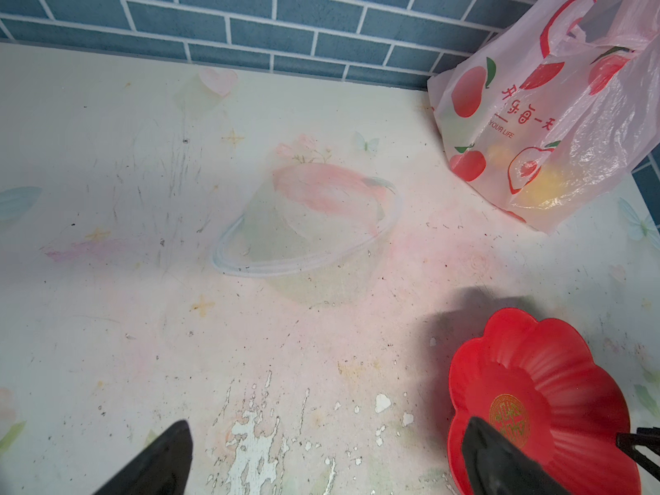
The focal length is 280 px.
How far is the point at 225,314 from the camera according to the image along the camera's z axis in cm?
31.3

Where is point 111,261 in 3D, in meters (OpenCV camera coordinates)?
(-0.244, 0.015, 0.307)

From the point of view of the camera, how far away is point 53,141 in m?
0.34

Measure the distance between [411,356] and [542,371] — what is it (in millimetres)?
175

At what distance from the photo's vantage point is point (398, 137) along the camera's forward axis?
0.47 m

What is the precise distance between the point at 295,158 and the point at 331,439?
1.128 ft

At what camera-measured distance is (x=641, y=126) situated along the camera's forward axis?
0.36m

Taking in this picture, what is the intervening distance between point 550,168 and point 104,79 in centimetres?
63.0

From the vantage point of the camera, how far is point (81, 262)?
0.983ft

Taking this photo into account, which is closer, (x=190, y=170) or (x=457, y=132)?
(x=190, y=170)

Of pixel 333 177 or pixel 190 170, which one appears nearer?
pixel 190 170

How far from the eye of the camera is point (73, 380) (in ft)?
0.85

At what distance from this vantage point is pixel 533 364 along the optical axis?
0.36 metres

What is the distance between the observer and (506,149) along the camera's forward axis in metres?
0.42

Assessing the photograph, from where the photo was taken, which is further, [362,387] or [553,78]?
[553,78]

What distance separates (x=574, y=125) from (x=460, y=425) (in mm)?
384

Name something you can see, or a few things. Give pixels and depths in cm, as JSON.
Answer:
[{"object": "fruits", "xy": [546, 186], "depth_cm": 41.6}]

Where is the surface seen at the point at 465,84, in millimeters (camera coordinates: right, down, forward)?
(201, -226, 431)
